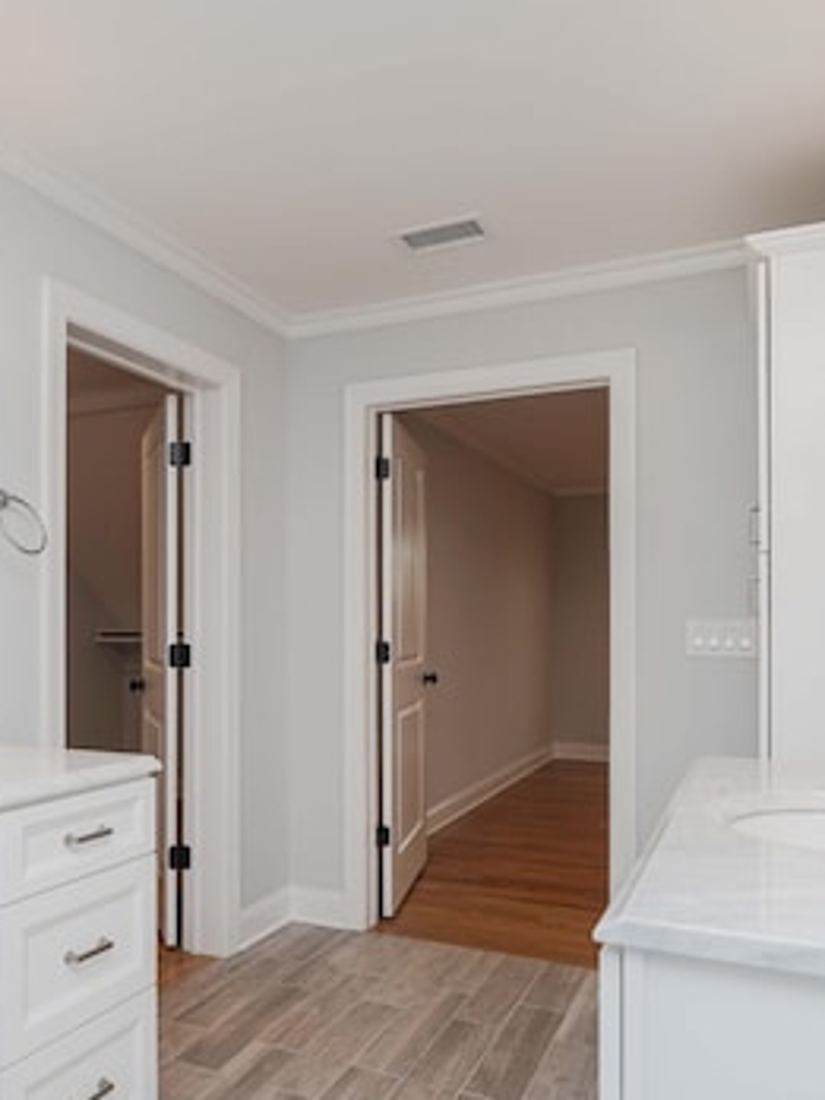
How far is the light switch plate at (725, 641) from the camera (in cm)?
285.9
